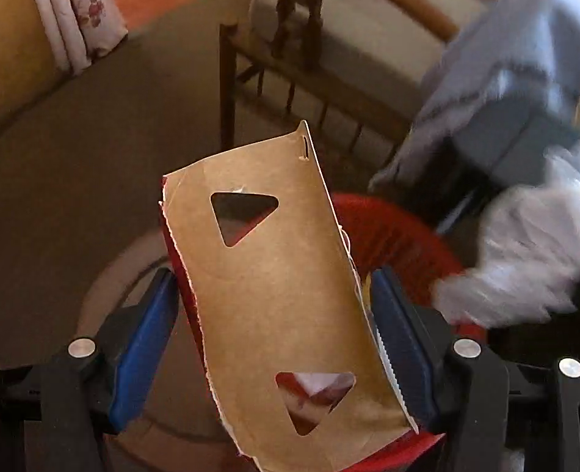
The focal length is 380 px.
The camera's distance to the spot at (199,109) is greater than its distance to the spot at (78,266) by 26.8cm.
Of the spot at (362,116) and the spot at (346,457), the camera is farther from the spot at (362,116).
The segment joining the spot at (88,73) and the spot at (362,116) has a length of 106.8cm.
